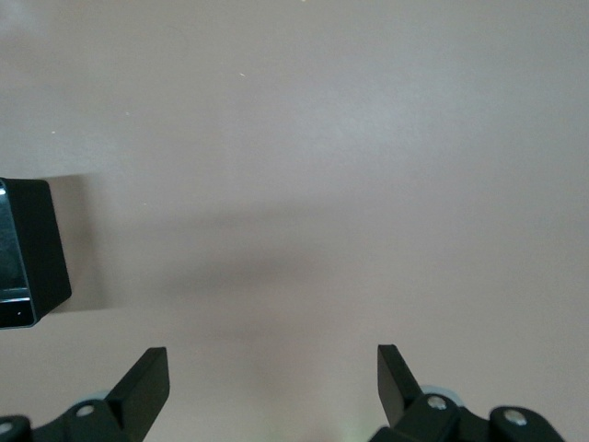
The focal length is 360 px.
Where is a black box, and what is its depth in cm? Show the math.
Position in the image: (33, 271)
Opposite edges: (35, 180), (35, 322)
Size in the image = 322 - 180 = 142 px
True size ≈ 23.3 cm
Depth = focal length * true size / size in the image = 360 * 23.3 / 142 = 59.1 cm
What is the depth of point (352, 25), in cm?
56.5
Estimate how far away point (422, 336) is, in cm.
65.0
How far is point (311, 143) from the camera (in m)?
0.599
